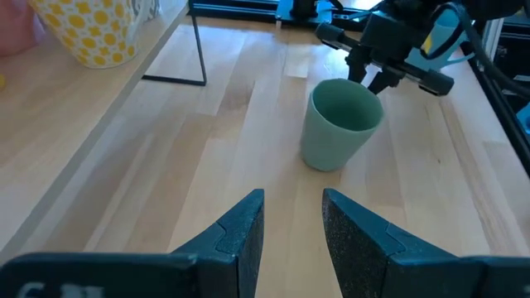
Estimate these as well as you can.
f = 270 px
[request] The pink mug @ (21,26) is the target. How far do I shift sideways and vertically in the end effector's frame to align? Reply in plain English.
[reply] The gripper should go 0.262 m left and 0.084 m up.
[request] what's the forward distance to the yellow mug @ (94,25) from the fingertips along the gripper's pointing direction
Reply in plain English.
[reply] Something like 0.162 m.
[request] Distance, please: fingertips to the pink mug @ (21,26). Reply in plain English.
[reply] 0.341 m from the fingertips.
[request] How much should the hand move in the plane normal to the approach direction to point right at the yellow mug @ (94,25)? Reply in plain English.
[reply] Go 0.164 m left and 0.081 m up.
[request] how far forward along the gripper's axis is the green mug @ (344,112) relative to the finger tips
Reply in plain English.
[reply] About 0.272 m.
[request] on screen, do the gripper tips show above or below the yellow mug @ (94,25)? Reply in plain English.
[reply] In the picture, the gripper tips are below the yellow mug @ (94,25).
